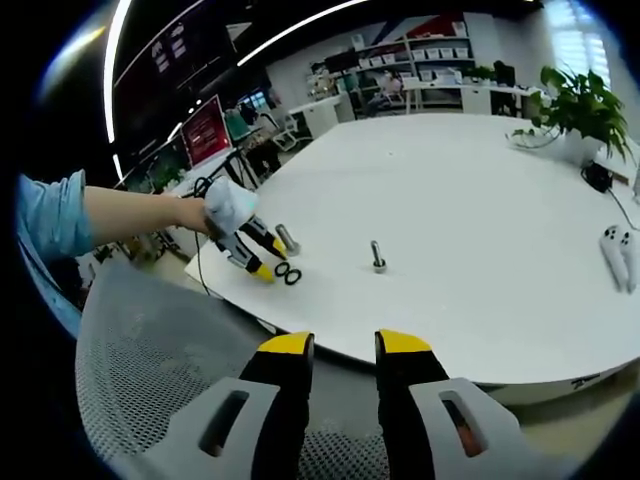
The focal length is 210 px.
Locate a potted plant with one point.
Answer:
[580,100]

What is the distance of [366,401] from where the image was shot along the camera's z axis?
7.41 inches

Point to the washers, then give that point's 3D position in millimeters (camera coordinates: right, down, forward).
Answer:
(288, 272), at (-88, 62, 392)

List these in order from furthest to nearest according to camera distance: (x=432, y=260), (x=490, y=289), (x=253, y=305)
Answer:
(x=253, y=305), (x=432, y=260), (x=490, y=289)

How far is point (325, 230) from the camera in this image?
0.452 m

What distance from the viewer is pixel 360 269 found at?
34.6cm

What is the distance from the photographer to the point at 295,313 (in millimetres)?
321

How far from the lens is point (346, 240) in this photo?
16.10 inches

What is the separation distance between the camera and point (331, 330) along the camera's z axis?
0.281m

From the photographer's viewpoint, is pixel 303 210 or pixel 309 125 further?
pixel 309 125

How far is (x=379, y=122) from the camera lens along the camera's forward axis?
99.8cm

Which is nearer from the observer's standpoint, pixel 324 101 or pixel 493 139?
pixel 493 139

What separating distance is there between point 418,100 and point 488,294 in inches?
195.21

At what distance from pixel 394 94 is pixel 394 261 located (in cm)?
462.5

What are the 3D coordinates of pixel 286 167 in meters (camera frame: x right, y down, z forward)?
(-0.212, -0.316, 0.872)

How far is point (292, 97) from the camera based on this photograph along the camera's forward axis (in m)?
4.833

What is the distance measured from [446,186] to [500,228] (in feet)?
0.572

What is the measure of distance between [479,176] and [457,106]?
4769mm

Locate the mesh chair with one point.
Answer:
[150, 370]

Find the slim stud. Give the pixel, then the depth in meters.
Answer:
[378, 257], 0.318 meters

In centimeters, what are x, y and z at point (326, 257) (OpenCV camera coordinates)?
(-1.6, 3.3, 39.2)

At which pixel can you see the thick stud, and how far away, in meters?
(287,238), 0.409 meters
